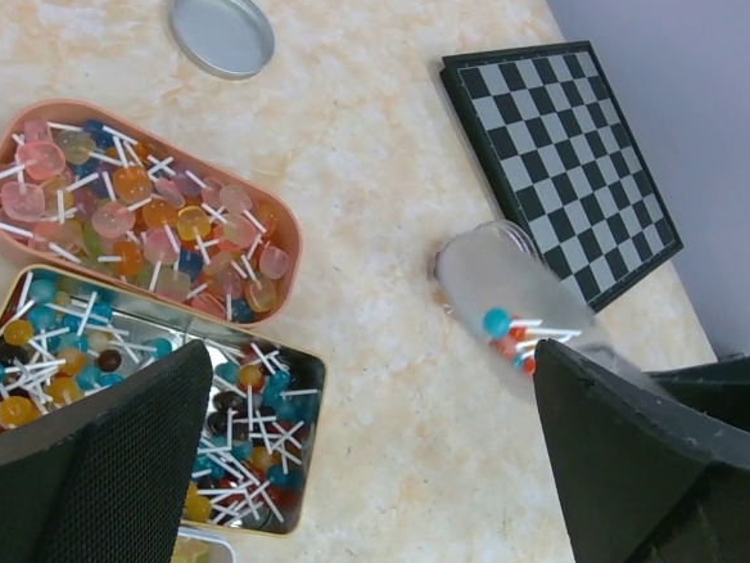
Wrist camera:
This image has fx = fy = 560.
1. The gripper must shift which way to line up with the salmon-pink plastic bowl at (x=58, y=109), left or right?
left
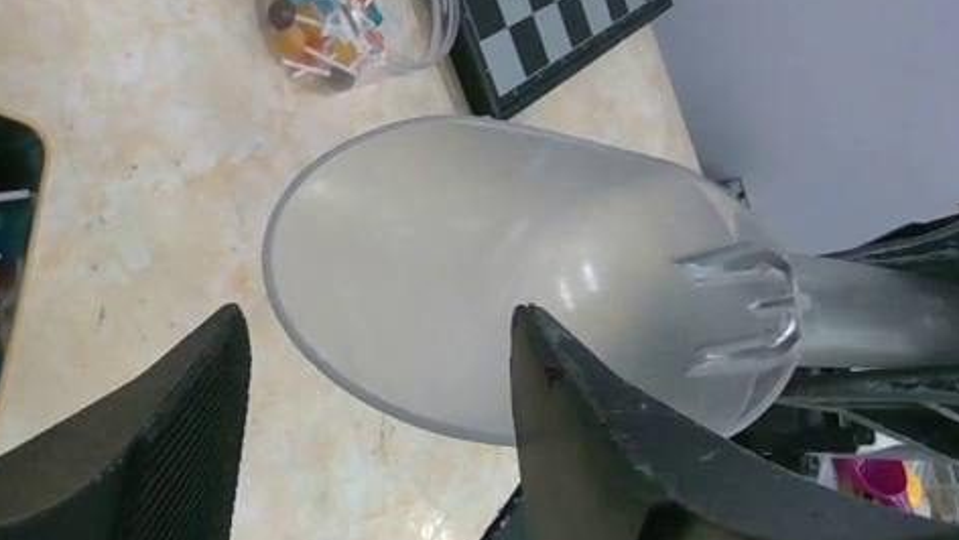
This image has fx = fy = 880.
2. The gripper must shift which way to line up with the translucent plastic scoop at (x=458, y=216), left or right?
right
